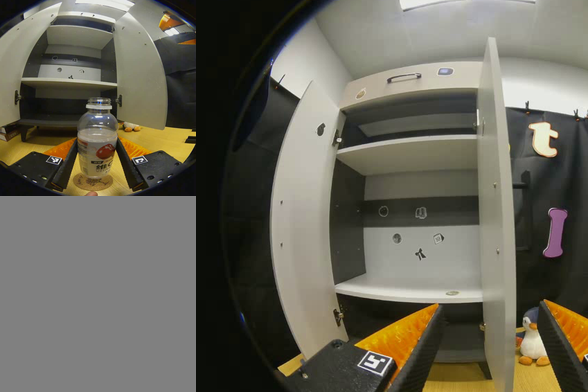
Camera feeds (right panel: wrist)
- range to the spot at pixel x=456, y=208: 30.9 inches
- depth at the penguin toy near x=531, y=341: 13.8 inches
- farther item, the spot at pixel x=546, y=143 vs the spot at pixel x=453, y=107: The spot at pixel x=546, y=143
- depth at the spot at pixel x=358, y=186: 33.7 inches
